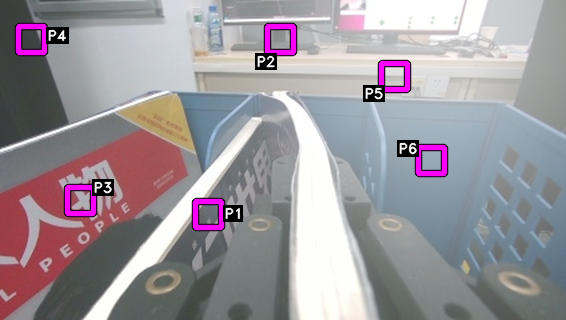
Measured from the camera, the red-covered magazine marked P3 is 15.5 centimeters away.
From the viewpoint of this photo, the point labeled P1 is 12.1 centimeters away.
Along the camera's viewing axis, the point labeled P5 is 119.8 centimeters out.
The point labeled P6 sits 20.7 centimeters from the camera.
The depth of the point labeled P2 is 165.8 centimeters.
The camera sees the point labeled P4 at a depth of 112.5 centimeters.
